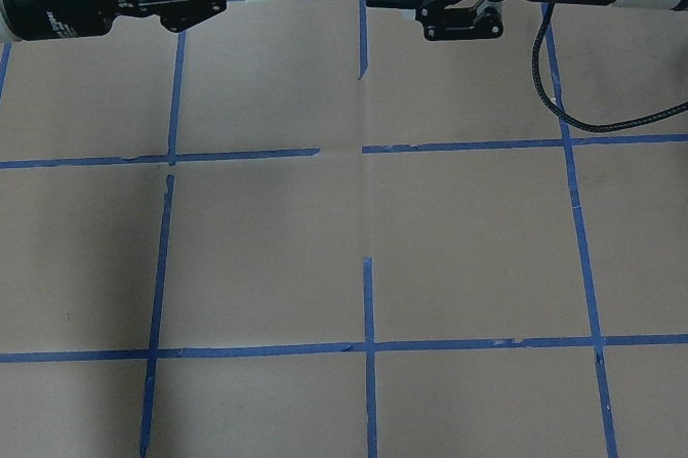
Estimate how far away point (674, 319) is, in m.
0.779
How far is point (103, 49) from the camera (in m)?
0.965
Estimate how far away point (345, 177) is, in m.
0.869
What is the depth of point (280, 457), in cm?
74.2
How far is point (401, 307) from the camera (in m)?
0.799
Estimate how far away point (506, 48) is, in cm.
93.7
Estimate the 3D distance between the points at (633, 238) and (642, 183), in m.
0.068
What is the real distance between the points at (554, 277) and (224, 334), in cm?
37.5
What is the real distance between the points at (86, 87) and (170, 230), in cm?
23.9
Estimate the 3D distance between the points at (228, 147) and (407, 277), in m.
0.279
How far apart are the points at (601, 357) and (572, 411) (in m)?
0.067
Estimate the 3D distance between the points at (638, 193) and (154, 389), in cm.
59.2
